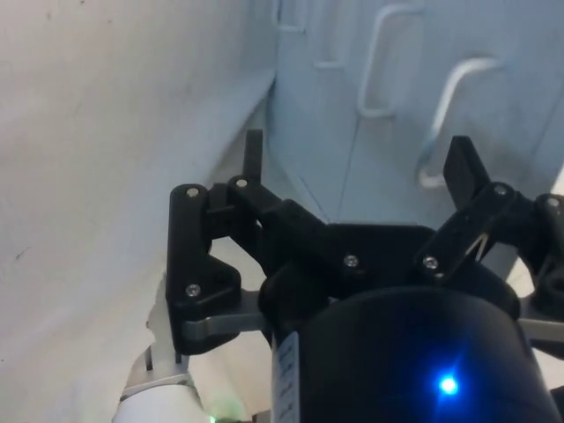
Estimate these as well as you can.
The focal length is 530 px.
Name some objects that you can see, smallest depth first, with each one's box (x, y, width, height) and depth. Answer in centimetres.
- blue cabinet: [339, 0, 225, 226], 24.7 cm
- blue cabinet: [270, 0, 113, 221], 45.5 cm
- white sheet: [0, 0, 274, 423], 49.4 cm

